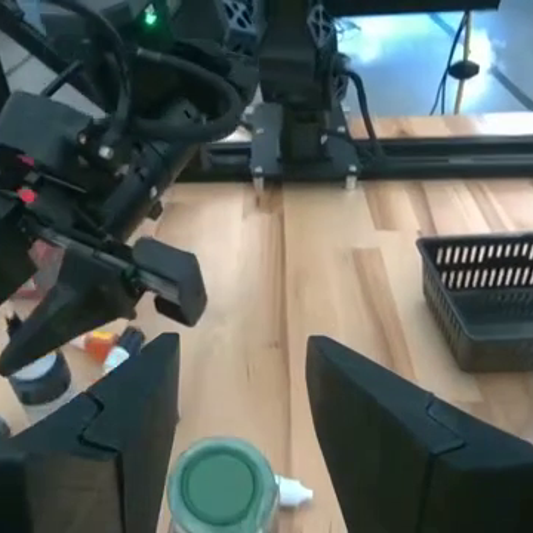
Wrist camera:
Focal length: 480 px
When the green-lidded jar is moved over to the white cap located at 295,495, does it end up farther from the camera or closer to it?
Farther.

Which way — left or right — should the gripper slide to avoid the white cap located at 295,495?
Left.

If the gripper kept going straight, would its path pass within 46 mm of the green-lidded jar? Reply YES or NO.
NO.

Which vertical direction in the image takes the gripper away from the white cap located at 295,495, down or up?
Up.

